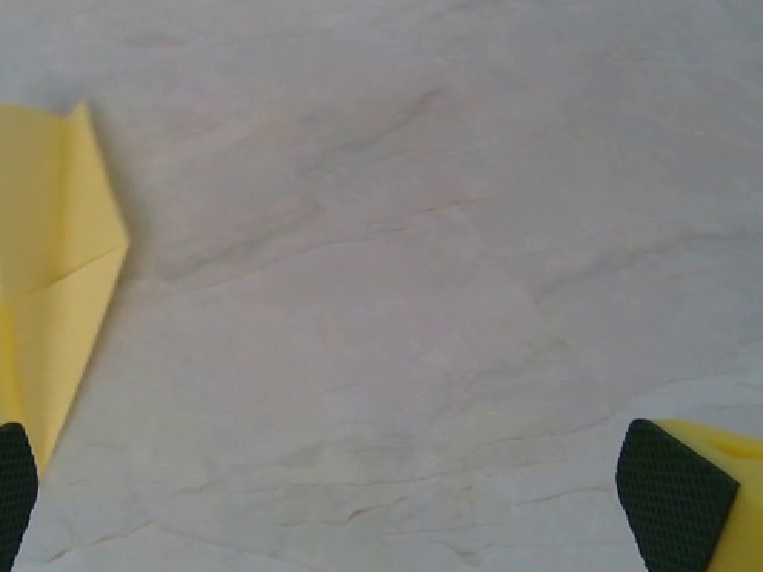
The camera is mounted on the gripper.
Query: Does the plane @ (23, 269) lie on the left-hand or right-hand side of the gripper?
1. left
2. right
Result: 1.
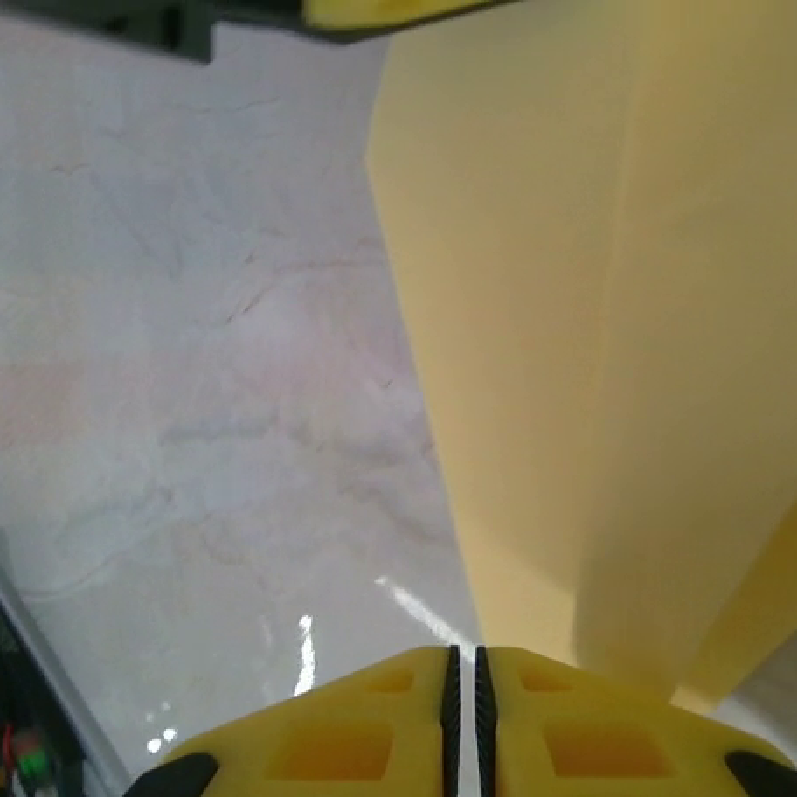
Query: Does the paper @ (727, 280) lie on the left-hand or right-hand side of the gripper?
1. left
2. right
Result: 2.
